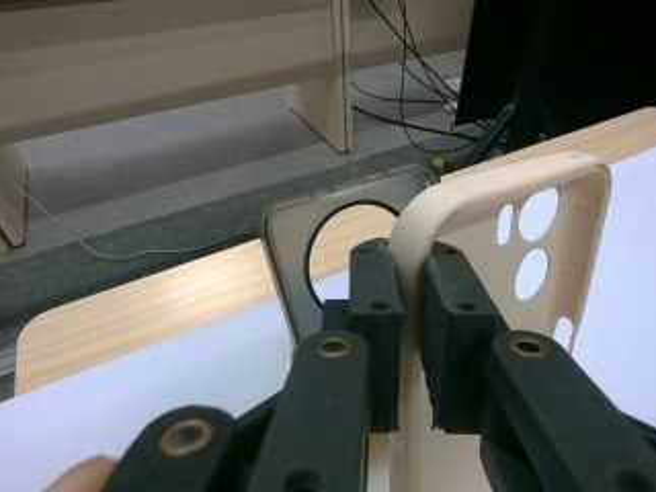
Along the viewing direction, how far away is point (167, 257) (m)? ~1.44 metres
Distance between point (648, 80) and point (271, 107) please
I need it in m. ~1.65 metres
Measure the straight-line distance from point (169, 140) to point (167, 257). I need it in m. ~0.82 metres
Taking 4 metres as the threshold, is point (169, 140) beyond it from the camera? Return a boolean. false
in the picture how much farther away point (648, 80) is than point (238, 259)
I need it in m. ~0.68 metres
Quick one: how much further out is point (271, 107) than point (173, 203) (m)? ~0.59 metres
Could you estimate how far point (255, 76) is from the camera (m)? ~1.54 metres
